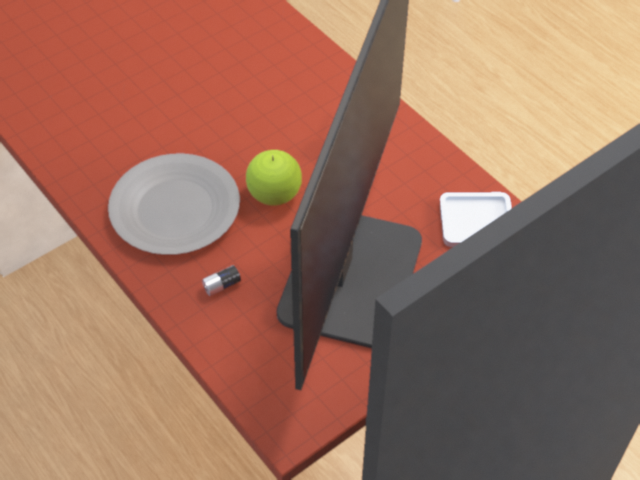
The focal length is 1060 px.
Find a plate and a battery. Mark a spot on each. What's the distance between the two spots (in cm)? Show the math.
Plate: at (173, 203), depth: about 160.9 cm
Battery: at (221, 280), depth: about 149.7 cm
Offset in the image plane: about 14.0 cm
Depth offset = 160.9 - 149.7 = 11.2 cm
Straight-line distance = sqrt(offset in the image plane^2 + depth offset^2) = sqrt(14.0^2 + 11.2^2) = 17.9 cm
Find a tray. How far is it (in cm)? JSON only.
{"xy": [469, 213], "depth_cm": 159.9}
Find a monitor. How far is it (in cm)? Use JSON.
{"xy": [343, 205], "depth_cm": 128.4}
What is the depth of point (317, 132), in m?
1.705
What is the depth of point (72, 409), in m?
2.249
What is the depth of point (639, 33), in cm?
298.0
